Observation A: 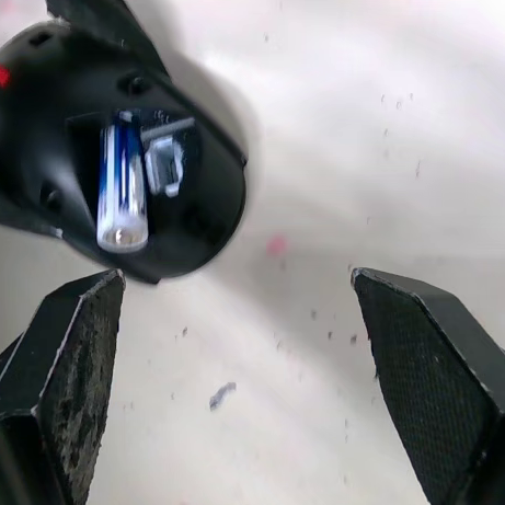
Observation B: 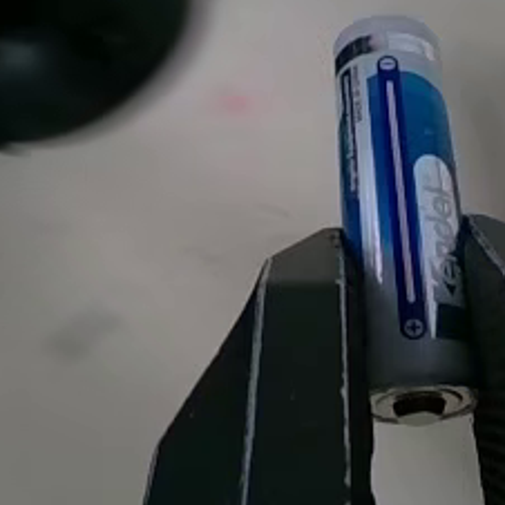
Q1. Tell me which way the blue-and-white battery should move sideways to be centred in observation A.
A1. right

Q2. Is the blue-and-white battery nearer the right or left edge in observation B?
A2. right

